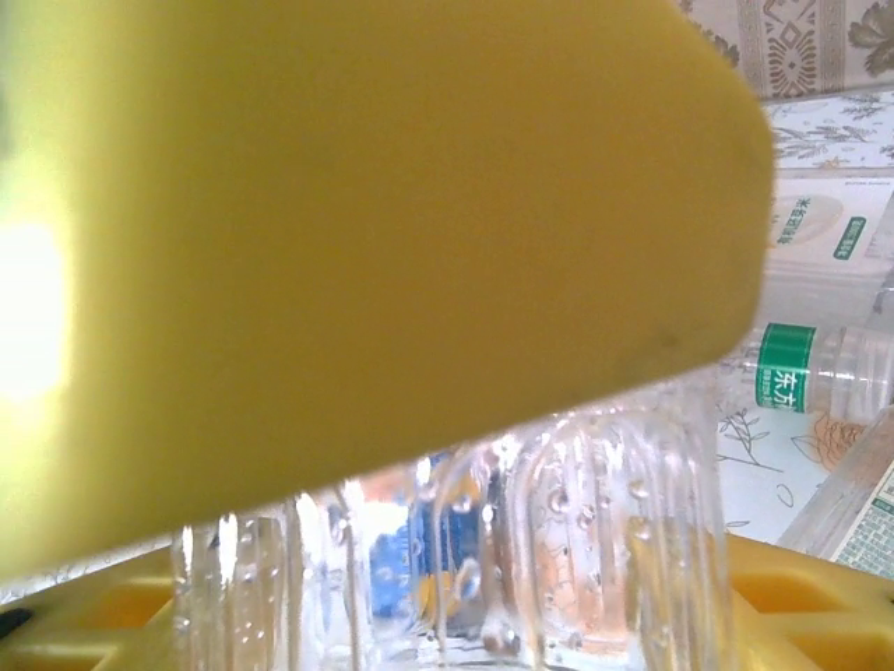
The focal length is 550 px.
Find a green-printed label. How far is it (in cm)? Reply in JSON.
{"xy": [784, 359], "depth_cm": 23.0}
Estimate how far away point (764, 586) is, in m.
0.071
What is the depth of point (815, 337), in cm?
22.9
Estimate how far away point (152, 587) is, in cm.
7.1
